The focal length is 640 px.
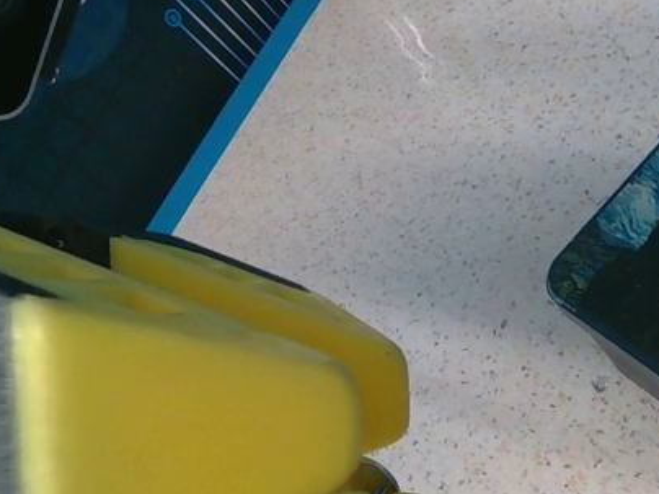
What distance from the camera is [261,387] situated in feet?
0.230

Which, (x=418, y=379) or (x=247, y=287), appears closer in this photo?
(x=247, y=287)

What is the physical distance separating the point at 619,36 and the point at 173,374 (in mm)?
406

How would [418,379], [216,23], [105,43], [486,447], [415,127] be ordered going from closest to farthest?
[486,447] → [418,379] → [415,127] → [105,43] → [216,23]

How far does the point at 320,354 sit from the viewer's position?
79 millimetres

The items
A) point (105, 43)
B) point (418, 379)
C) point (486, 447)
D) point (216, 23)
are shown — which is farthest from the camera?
point (216, 23)

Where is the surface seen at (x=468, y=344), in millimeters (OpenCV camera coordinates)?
(76, 53, 339)

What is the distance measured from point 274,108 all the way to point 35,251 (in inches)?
22.31

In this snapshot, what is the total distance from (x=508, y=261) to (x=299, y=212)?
0.674 ft

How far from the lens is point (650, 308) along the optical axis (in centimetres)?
20.7

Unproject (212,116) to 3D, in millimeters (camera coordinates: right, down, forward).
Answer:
(-130, -146, 742)

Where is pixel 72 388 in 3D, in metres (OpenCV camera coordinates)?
(-0.025, 0.014, 0.062)

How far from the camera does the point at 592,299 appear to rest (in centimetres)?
22.3

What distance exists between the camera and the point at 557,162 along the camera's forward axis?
370 millimetres

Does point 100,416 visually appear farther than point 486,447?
No

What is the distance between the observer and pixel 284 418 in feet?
0.233

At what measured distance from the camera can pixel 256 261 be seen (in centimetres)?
51.6

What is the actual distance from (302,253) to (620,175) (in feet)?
0.764

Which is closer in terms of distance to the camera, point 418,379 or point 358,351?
point 358,351

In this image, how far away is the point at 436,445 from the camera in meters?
0.318

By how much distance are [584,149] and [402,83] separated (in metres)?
0.195

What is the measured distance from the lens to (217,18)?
72.8cm

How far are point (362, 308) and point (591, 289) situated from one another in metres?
0.198
